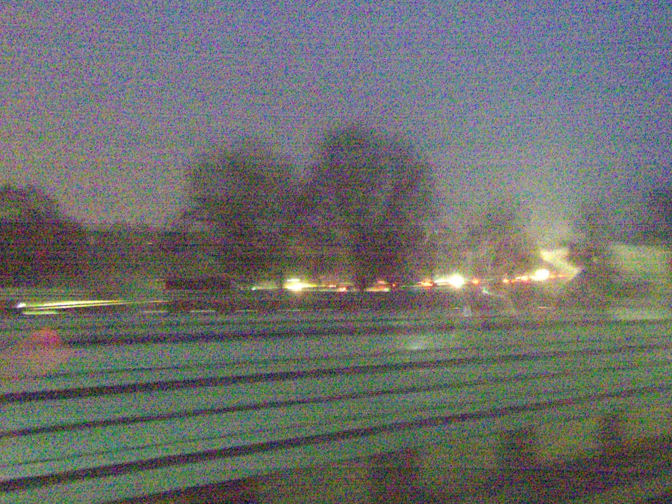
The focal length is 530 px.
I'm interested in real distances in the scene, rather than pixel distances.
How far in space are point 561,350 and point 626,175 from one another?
1371mm

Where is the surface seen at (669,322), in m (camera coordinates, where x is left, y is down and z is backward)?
(-2.69, 0.54, -4.03)

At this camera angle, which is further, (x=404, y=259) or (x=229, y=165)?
(x=404, y=259)

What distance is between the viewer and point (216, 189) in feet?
91.1

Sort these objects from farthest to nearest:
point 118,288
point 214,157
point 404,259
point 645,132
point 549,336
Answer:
point 404,259
point 214,157
point 118,288
point 645,132
point 549,336

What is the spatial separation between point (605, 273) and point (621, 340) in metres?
0.49

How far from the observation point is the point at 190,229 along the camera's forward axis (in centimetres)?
2989

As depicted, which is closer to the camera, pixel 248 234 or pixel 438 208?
pixel 248 234

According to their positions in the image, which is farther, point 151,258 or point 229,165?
point 151,258

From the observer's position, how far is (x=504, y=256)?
59.7 meters

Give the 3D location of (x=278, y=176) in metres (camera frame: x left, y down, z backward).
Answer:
(3.17, -4.04, -30.26)

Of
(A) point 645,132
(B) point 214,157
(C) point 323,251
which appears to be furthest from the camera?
(C) point 323,251

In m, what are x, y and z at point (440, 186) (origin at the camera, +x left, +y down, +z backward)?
(-6.88, -4.17, -34.55)

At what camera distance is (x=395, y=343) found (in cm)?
283

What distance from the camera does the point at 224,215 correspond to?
3004 centimetres

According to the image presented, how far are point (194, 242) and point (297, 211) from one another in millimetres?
6171

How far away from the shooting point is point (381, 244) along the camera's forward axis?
3579 cm

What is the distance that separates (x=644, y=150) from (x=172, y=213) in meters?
26.9

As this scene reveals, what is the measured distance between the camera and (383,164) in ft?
110

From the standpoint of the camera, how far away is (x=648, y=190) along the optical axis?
148 inches

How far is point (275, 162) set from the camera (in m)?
32.2

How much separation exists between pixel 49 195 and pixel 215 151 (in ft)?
119

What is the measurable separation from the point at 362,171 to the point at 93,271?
65.2 feet
